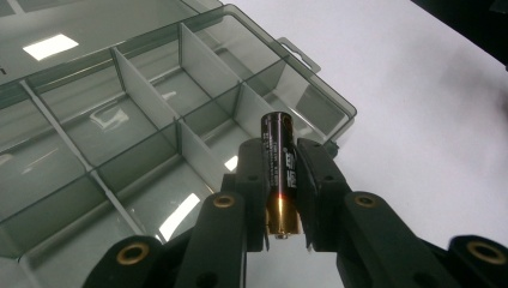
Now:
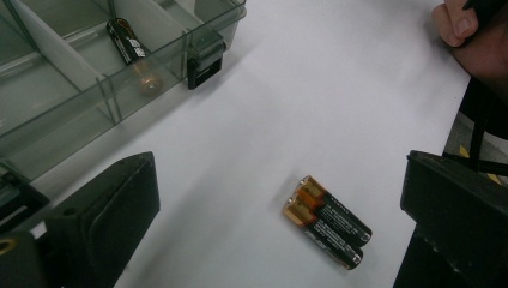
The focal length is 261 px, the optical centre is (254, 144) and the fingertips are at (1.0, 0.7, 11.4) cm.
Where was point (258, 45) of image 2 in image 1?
[350, 136]
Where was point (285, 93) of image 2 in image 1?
[379, 187]
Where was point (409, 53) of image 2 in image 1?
[491, 137]
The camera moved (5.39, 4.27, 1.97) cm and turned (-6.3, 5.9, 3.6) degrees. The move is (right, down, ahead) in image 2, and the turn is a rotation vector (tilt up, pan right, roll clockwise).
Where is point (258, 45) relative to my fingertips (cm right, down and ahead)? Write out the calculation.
In image 1: (350, 136)
Lens distortion: small
With the camera's turn undone = (350, 136) rotated by (6.3, -5.9, -3.6) degrees = (320, 103)
Parallax in x = 320 - 258 = 62 px
Pixels from centre = 320 - 254 = 66 px
Depth = (focal length * move right - pixels from centre * move ahead) / parallax = (261 * 5.39 - 66 * 1.97) / 62 = (1406.79 - 130.02) / 62 = 1276.77 / 62 = 20.6 cm
Right of the camera = (x - centre x) * depth / focal length = (258 - 254) * 20.6 / 261 = 0.3 cm
Down from the camera = (y - centre y) * depth / focal length = (45 - 144) * 20.6 / 261 = -7.8 cm
Offset = (right, down, depth) - fingertips = (0.3, -7.8, 20.6) - (1.0, 0.7, 11.4) = (-0.7, -8.5, 9.2) cm
Is that point where the fingertips would close? no
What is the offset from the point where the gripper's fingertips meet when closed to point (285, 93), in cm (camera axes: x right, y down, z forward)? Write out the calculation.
In image 1: (379, 187)
Lens distortion: small
With the camera's turn undone = (379, 187) rotated by (6.3, -5.9, -3.6) degrees = (348, 150)
Parallax in x = 348 - 285 = 63 px
Pixels from centre = 348 - 254 = 94 px
Depth = (focal length * move right - pixels from centre * move ahead) / parallax = (261 * 5.39 - 94 * 1.97) / 63 = (1406.79 - 185.18) / 63 = 1221.61 / 63 = 19.4 cm
Right of the camera = (x - centre x) * depth / focal length = (285 - 254) * 19.4 / 261 = 2.3 cm
Down from the camera = (y - centre y) * depth / focal length = (93 - 144) * 19.4 / 261 = -3.8 cm
Offset = (right, down, depth) - fingertips = (2.3, -3.8, 19.4) - (1.0, 0.7, 11.4) = (1.3, -4.5, 8.0) cm
Is that point where the fingertips would close? no
